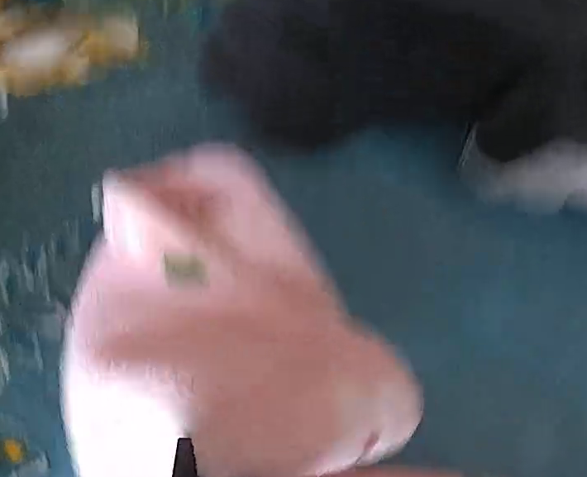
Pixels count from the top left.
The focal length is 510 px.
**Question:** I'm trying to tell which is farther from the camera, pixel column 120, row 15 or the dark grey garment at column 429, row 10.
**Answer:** Pixel column 120, row 15.

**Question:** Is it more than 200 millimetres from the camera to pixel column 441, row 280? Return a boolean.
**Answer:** True

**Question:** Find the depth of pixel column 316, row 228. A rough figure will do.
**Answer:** 254 millimetres.

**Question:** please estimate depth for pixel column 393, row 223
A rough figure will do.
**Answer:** 266 millimetres.

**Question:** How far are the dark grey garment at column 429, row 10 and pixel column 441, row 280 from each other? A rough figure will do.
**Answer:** 138 millimetres.

